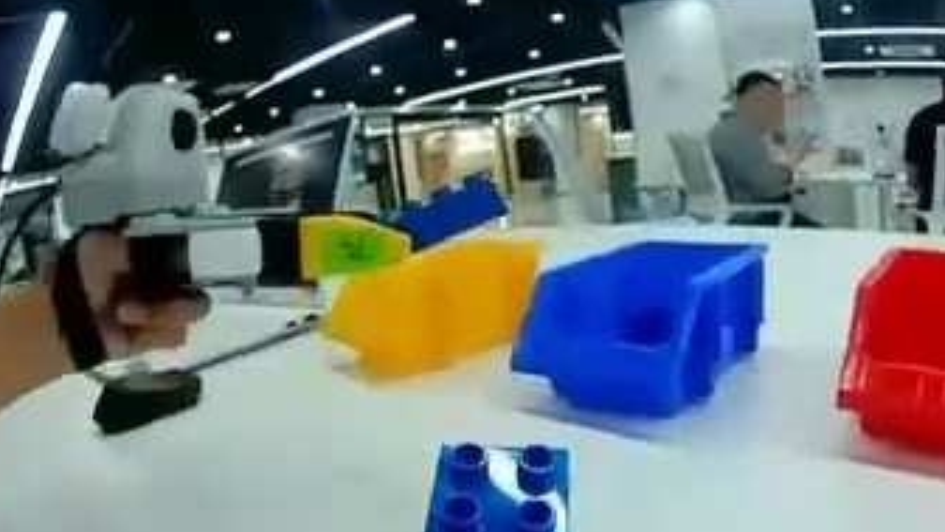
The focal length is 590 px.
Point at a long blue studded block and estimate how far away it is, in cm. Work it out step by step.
Pixel: (457, 209)
Edge pixels: (407, 230), (495, 193)
Size in the image = sqrt((495 - 407)^2 + (230 - 193)^2) = 95 px
Actual size ≈ 4.4 cm
Depth = focal length * actual size / size in the image = 590 * 4.4 / 95 = 27.3 cm
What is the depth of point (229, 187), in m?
0.844
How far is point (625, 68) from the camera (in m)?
4.857
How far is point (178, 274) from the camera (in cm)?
24.5
